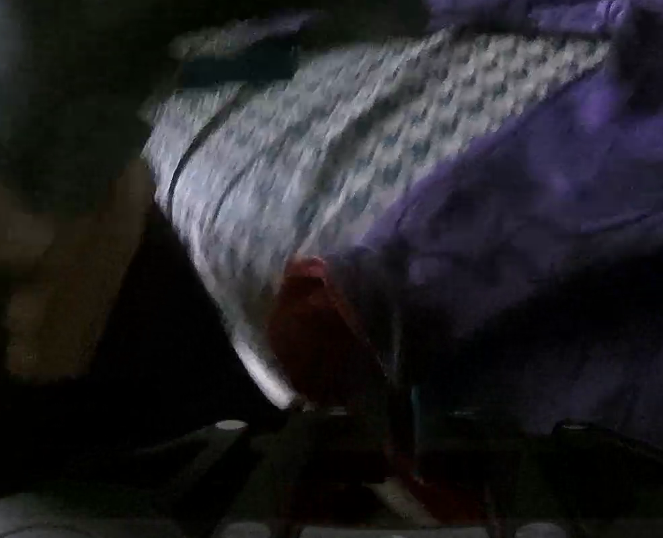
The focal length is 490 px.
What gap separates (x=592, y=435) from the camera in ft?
0.254

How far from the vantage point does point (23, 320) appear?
12.7cm

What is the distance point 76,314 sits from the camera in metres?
0.144

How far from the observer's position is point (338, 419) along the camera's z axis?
0.315ft

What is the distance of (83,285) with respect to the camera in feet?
0.468

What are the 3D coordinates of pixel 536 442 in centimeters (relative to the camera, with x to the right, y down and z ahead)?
(3.5, 3.1, 7.9)

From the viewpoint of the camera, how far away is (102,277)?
14.9 cm

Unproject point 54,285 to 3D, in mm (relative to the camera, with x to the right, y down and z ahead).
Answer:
(-82, 5, 132)

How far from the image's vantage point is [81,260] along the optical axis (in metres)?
0.139

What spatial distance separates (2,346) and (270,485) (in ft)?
0.352

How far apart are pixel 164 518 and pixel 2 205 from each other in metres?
0.097

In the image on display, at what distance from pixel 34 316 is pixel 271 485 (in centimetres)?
10.1

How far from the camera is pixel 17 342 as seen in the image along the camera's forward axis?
128mm

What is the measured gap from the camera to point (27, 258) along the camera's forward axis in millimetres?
120

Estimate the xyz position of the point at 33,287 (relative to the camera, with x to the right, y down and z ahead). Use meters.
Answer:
(-0.086, 0.005, 0.126)
